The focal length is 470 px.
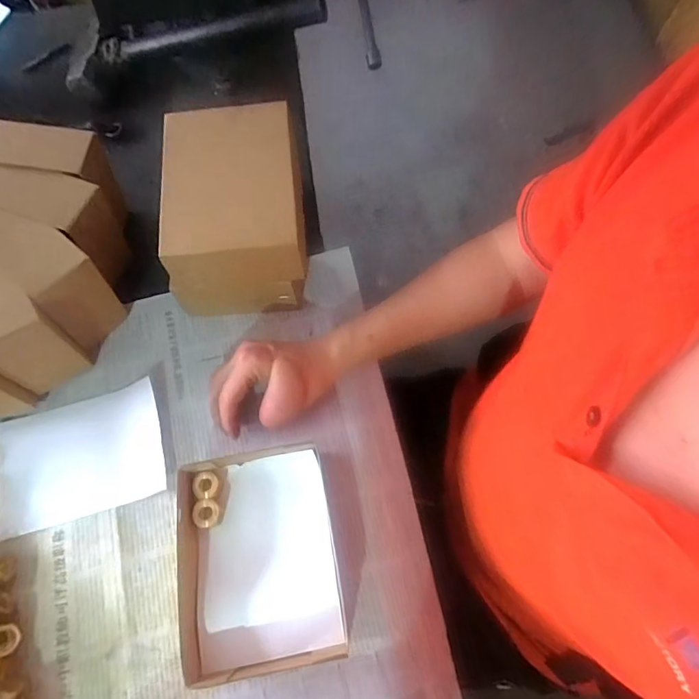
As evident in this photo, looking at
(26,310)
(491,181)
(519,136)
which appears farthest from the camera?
(519,136)

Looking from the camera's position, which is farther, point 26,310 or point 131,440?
point 131,440

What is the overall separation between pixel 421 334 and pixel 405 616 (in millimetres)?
249

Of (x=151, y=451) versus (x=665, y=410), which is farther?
(x=151, y=451)

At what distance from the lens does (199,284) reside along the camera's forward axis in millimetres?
431

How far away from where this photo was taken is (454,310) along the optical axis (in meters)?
0.454

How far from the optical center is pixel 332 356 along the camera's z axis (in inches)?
16.69

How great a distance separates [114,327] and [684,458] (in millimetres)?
487

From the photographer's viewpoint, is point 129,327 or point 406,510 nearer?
point 406,510

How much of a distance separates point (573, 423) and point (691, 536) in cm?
9.8

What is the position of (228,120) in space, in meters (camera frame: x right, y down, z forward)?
(-0.116, -0.219, 0.451)

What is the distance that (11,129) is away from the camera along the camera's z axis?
428mm

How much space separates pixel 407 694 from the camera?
37.1 centimetres

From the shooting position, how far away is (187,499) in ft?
1.275

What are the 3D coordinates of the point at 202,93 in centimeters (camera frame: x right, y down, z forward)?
(-18.9, -33.0, 60.7)

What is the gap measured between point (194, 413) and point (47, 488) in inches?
5.61

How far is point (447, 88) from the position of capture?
1.715 metres

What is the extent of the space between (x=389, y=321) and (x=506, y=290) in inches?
4.59

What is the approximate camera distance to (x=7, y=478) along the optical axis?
429 mm

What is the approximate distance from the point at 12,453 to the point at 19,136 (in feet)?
0.947

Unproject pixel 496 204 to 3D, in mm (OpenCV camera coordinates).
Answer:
(442, -435, 1416)

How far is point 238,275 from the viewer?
42.5cm

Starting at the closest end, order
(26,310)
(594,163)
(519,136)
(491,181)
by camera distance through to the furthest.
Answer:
(594,163) < (26,310) < (491,181) < (519,136)
